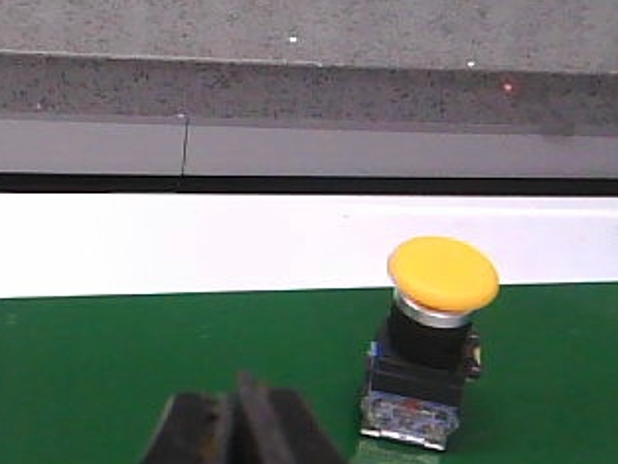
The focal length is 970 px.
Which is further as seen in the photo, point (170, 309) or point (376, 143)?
point (376, 143)

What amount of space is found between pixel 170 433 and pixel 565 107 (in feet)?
1.819

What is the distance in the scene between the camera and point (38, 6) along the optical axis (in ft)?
1.933

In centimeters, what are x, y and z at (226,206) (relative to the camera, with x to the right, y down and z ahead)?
(-5.2, -1.6, 60.5)

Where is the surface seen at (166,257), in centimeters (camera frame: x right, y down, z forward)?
(-8.2, 1.5, 55.4)

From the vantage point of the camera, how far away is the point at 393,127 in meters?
0.612

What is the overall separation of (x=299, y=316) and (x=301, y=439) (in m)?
0.318

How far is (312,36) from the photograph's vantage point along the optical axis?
603 mm

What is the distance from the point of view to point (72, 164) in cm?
59.3

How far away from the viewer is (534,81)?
606mm

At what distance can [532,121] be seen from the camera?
625mm

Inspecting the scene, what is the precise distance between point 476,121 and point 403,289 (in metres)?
0.309

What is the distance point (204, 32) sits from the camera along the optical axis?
589 mm

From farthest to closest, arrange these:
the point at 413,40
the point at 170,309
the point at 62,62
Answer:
the point at 413,40 > the point at 62,62 > the point at 170,309

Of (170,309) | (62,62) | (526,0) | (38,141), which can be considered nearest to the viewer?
(170,309)

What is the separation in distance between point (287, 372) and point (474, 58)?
11.39 inches

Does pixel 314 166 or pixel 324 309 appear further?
pixel 314 166

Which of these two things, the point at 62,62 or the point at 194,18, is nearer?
the point at 62,62

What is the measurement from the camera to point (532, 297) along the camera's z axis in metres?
0.456

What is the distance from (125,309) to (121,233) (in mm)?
162

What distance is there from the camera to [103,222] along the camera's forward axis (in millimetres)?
574

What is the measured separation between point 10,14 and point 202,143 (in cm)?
13.9

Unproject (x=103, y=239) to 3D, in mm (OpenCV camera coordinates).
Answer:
(-120, 5, 560)
